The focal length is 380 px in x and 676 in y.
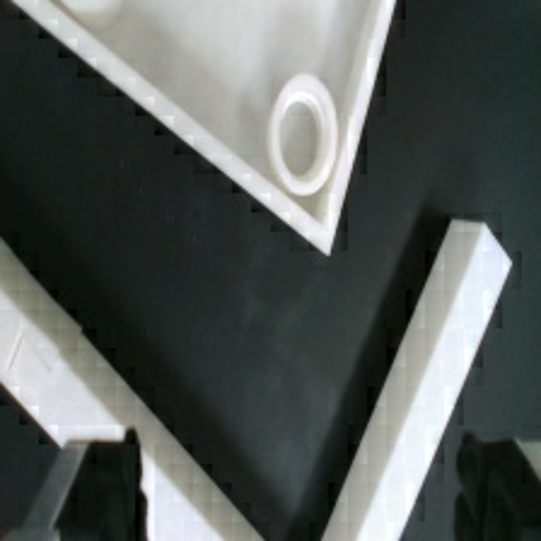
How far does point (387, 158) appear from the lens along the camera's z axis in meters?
0.219

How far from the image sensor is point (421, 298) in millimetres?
224

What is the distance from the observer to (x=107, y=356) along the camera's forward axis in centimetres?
20.5

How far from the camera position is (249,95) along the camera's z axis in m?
0.203

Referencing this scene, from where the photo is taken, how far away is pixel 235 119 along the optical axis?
20.3 cm

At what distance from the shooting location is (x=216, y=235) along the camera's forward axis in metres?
0.209

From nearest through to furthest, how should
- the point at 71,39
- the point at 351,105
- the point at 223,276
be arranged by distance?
1. the point at 71,39
2. the point at 351,105
3. the point at 223,276

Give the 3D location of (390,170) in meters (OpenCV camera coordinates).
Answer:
(0.066, -0.031, 0.220)

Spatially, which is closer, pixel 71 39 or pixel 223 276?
pixel 71 39

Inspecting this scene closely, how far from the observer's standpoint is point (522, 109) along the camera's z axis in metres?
0.228

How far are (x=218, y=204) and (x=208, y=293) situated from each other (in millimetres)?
28

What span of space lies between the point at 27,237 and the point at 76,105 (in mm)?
46

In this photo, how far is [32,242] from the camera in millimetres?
197

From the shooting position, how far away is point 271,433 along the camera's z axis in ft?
0.718

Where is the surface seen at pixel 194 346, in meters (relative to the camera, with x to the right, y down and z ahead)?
(-0.044, 0.025, 0.210)

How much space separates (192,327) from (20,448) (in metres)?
0.096

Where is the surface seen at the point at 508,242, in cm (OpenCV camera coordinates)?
(14.2, -0.8, 23.2)

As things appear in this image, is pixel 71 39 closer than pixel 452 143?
Yes

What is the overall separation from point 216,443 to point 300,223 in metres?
0.088

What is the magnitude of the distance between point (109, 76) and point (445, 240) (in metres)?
0.184

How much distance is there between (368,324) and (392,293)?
18mm

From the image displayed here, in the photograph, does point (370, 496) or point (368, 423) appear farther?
point (368, 423)

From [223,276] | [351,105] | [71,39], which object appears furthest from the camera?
[223,276]
